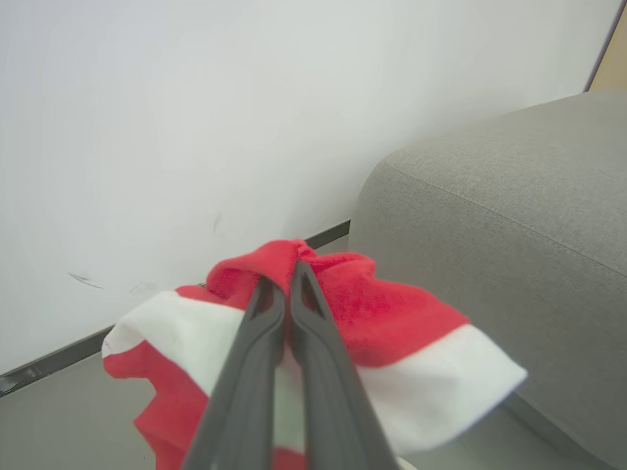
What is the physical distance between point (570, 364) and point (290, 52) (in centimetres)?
61.0

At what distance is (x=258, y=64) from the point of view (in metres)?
0.532

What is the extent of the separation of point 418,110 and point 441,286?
1.783 feet

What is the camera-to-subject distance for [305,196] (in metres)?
0.773

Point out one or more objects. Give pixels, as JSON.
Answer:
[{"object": "shorts", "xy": [391, 332]}]

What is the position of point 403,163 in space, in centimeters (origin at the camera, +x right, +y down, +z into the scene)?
(15.0, -11.9, 53.8)

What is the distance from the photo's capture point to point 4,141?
0.375 m

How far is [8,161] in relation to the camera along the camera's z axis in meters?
0.388

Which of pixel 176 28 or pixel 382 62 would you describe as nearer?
pixel 176 28

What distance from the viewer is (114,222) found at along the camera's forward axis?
52.0 cm

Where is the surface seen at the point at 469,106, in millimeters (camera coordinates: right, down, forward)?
(471, -389, 971)

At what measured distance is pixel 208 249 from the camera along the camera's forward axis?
672 mm

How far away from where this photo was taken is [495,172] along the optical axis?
0.459 meters

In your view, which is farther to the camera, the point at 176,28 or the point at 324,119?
the point at 324,119

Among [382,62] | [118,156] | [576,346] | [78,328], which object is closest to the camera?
[576,346]

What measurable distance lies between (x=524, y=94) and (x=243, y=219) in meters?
1.125

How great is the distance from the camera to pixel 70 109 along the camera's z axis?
1.325 feet

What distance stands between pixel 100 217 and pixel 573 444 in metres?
0.762
